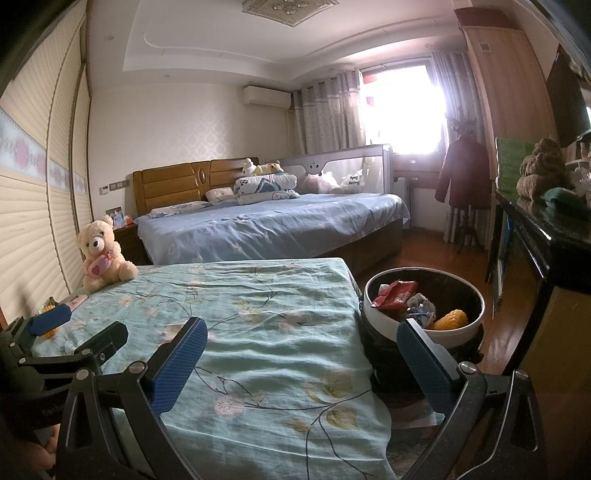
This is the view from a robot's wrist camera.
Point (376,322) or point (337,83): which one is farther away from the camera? point (337,83)
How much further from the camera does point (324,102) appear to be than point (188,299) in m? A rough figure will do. 2.3
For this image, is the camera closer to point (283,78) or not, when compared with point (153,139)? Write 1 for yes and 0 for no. 0
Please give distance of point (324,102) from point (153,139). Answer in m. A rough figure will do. 2.4
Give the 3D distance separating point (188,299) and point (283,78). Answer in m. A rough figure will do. 3.5
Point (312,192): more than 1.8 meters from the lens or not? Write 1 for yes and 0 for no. 1
